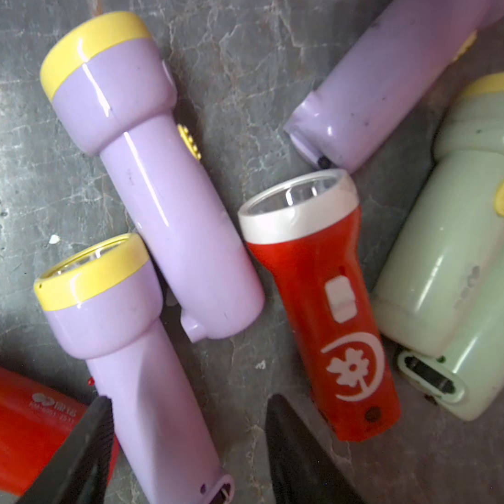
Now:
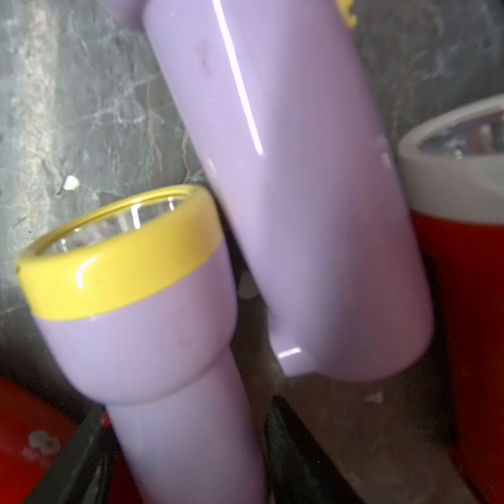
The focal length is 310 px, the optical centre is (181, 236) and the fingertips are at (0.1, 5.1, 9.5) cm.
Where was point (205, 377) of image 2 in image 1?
[148, 336]
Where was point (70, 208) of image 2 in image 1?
[53, 255]
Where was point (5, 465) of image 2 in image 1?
[16, 417]
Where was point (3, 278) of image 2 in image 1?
[4, 307]
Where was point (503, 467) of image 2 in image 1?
[322, 384]
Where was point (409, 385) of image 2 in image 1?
[280, 354]
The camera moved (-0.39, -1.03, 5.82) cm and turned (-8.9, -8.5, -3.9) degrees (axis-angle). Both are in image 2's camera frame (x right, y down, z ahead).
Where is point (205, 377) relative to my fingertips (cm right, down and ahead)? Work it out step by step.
Same point in image 1: (148, 336)
Lens distortion: small
With the camera's turn undone = (148, 336) rotated by (8.9, 8.5, 3.9) degrees = (190, 284)
Disparity in y = 284 - 377 = -93 px
Pixels from centre = 284 - 236 = 48 px
Depth = (focal length * move down - pixels from centre * move ahead) / disparity = (310 * (-1.03) - 48 * 5.82) / (-93) = (-319.3 - 279.36) / (-93) = -598.66 / (-93) = 6.4 cm
Right of the camera ~ 0.5 cm
Down from the camera ~ 2.7 cm
Offset = (right, down, depth) - fingertips = (0.5, 2.7, 6.4) - (0.1, 5.1, 9.5) = (0.4, -2.4, -3.1) cm
Between the fingers? no
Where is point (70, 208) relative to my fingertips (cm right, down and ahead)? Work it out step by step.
Same point in image 1: (53, 255)
Lens distortion: small
With the camera's turn undone = (53, 255) rotated by (8.9, 8.5, 3.9) degrees = (104, 200)
Disparity in x = 104 - 70 = 34 px
Pixels from centre = 104 - 181 = -77 px
Depth = (focal length * move right - pixels from centre * move ahead) / disparity = (310 * (-0.39) - (-77) * 5.82) / 34 = (-120.9 - (-448.14)) / 34 = 327.24 / 34 = 9.6 cm
Right of the camera = (x - centre x) * depth / focal length = (70 - 181) * 9.6 / 310 = -3.4 cm
Down from the camera = (y - centre y) * depth / focal length = (208 - 236) * 9.6 / 310 = -0.9 cm
Offset = (right, down, depth) - fingertips = (-3.4, -0.9, 9.6) - (0.1, 5.1, 9.5) = (-3.5, -6.0, 0.1) cm
Between the fingers? no
